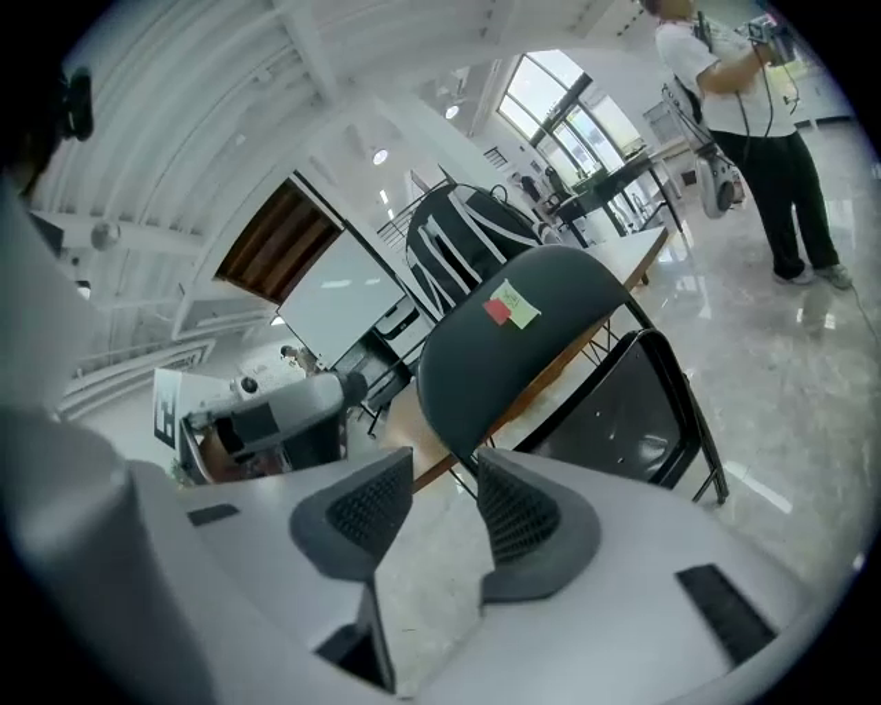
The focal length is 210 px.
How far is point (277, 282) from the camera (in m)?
2.156
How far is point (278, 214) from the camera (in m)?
1.603
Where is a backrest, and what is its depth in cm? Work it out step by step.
Pixel: (475, 364)
Edges: (468, 296), (540, 371)
Apparent span = sqrt((540 - 468)**2 + (371 - 296)**2) = 104 px
Physical span ~ 17.8 cm
Depth = focal length * physical span / apparent span = 210 * 17.8 / 104 = 35.9 cm
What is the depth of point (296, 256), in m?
2.110
